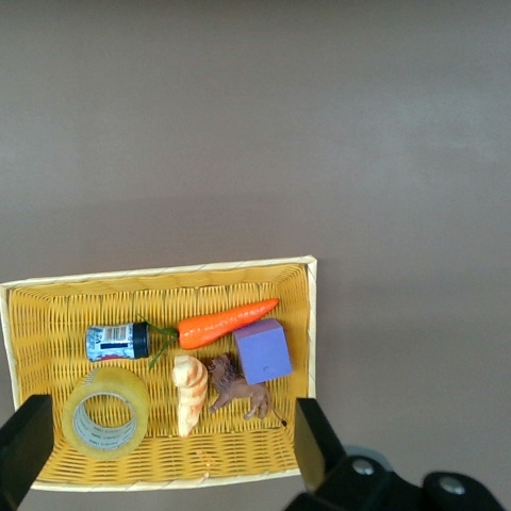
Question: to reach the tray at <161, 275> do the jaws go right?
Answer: no

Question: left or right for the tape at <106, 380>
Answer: left

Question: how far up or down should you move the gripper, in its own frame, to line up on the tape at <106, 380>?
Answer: down: 142 millimeters

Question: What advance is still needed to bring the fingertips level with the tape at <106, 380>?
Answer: 355 millimeters

